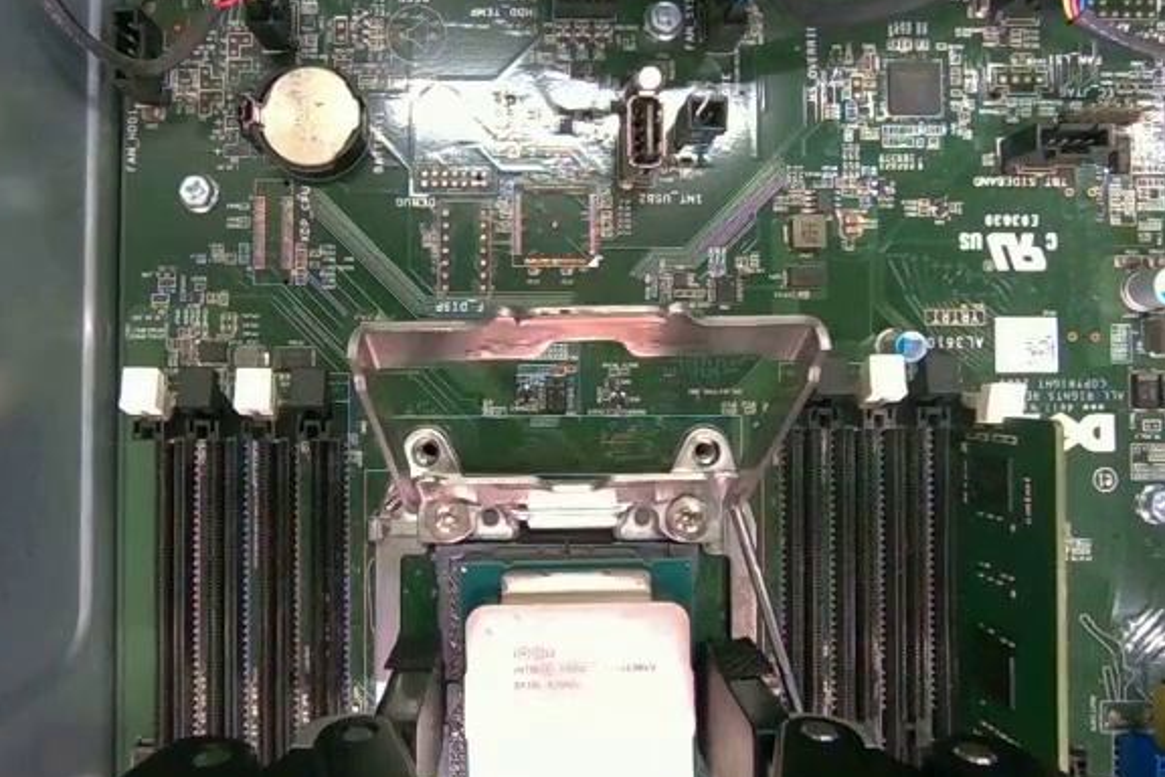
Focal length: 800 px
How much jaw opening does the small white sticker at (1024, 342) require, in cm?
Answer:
1.4 cm
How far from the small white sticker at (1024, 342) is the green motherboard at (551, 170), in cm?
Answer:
10.4 cm
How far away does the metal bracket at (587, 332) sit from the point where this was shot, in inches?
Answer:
6.4 in
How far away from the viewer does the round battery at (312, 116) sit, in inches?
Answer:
6.2 in
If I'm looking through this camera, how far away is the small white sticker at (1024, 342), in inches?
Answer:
6.5 in
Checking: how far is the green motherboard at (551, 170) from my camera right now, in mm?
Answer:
165 mm
